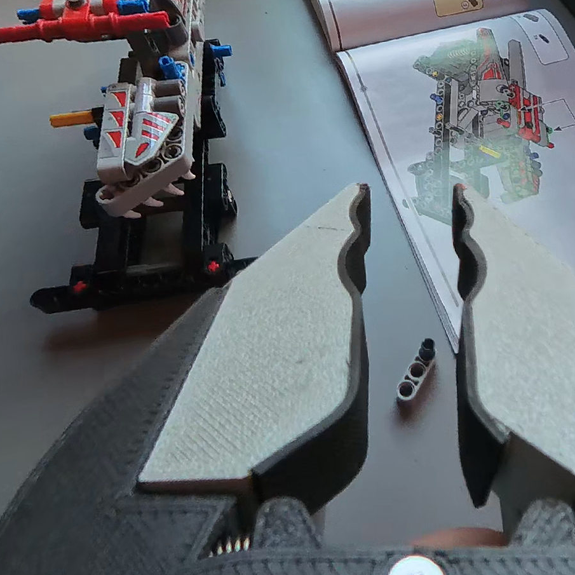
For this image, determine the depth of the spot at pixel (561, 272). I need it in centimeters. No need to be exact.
9 centimeters
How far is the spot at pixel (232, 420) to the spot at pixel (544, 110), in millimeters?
240 millimeters
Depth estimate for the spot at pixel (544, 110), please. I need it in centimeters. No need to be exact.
24 centimeters
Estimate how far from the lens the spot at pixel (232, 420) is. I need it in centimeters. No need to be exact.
8 centimeters
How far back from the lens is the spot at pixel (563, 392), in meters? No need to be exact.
0.07 meters
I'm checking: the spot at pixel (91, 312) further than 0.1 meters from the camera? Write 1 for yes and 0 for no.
1
